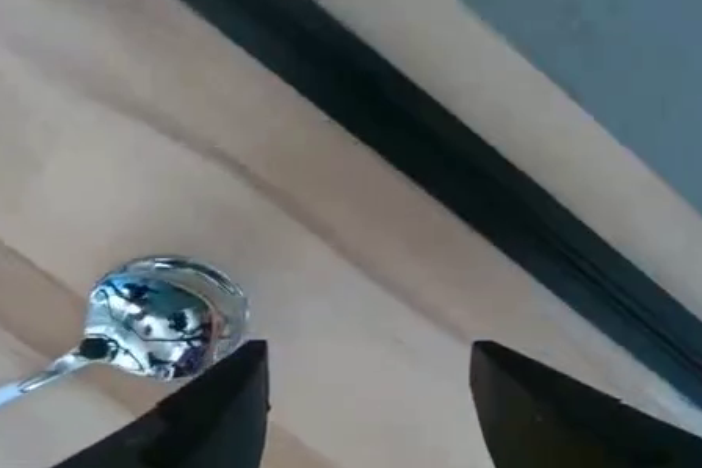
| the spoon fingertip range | 0.078 m |
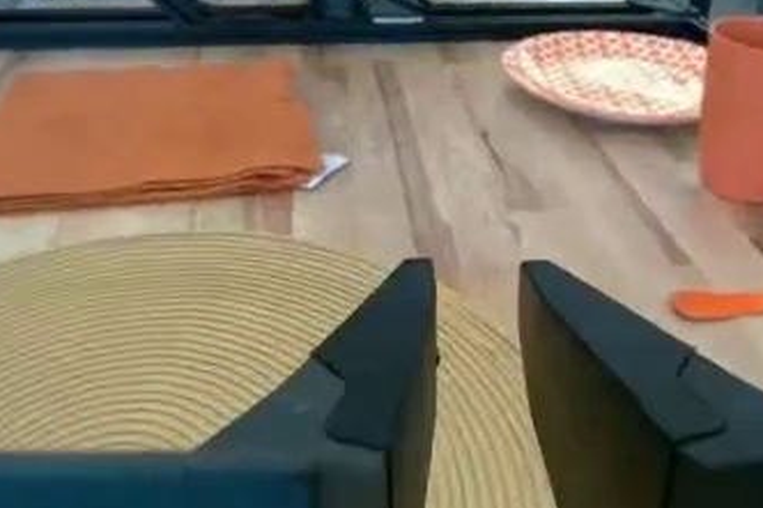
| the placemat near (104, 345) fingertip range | 0.281 m |
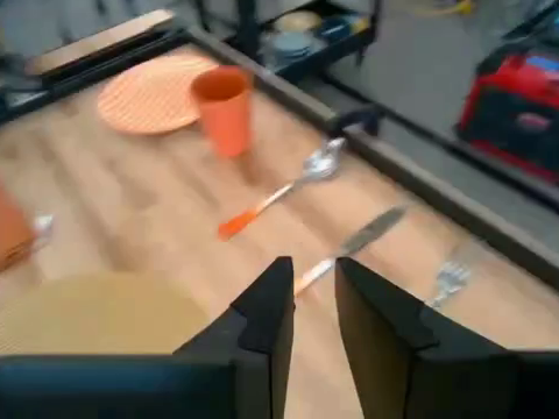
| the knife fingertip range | 0.361 m |
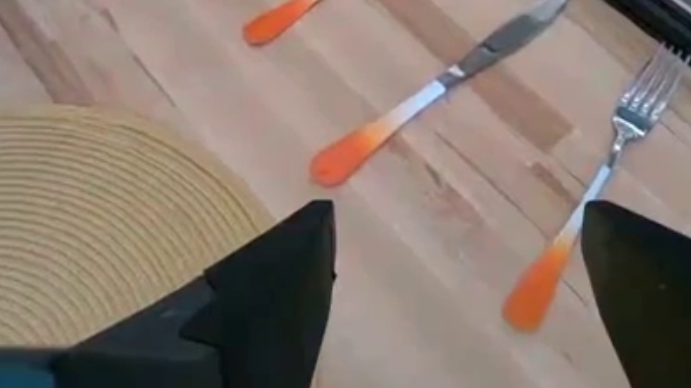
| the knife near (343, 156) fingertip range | 0.250 m |
